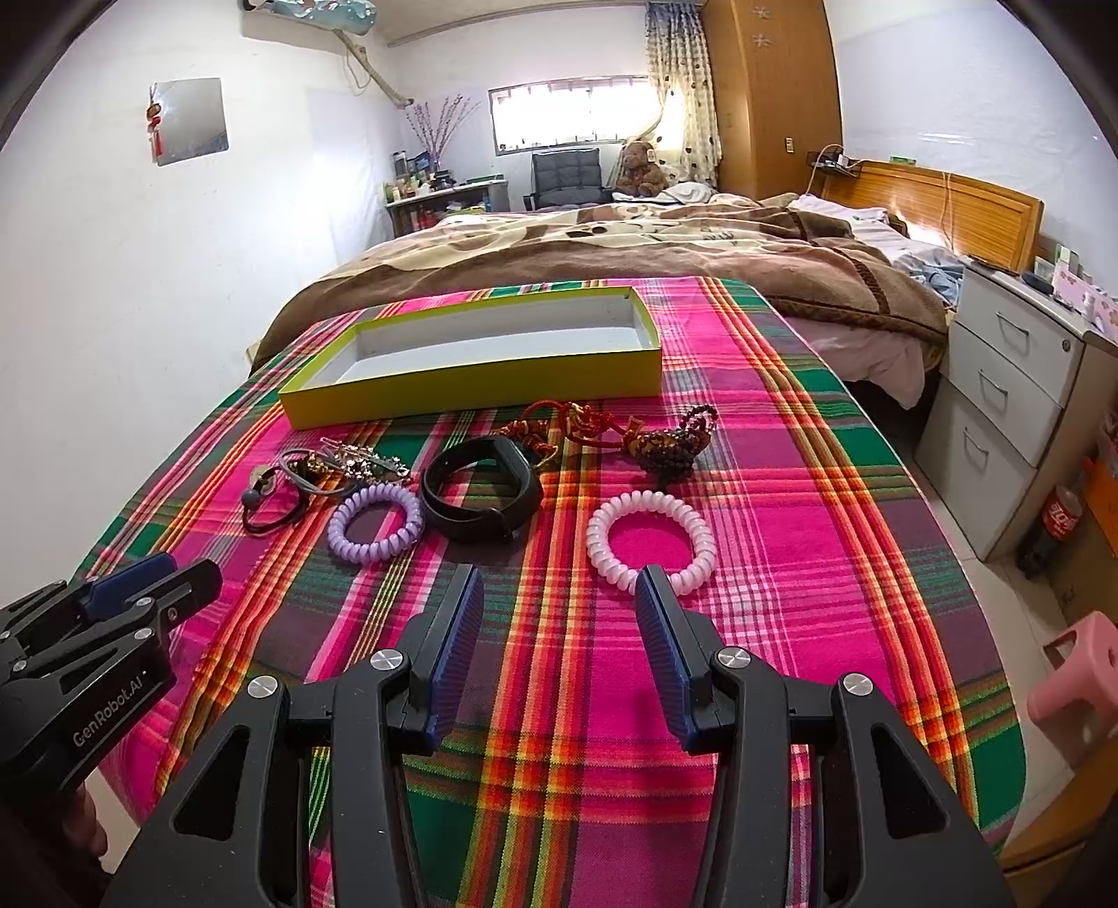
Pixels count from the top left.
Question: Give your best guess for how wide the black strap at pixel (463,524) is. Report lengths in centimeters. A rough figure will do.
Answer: 5 cm

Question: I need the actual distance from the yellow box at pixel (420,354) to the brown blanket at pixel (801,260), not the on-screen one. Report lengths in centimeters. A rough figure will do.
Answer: 91 cm

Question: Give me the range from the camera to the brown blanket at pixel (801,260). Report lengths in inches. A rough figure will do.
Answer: 32 in

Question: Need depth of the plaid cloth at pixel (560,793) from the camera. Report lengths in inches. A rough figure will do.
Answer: 4 in

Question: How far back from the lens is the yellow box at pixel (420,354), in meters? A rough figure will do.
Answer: 0.37 m

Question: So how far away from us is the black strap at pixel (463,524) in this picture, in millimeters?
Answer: 179 mm

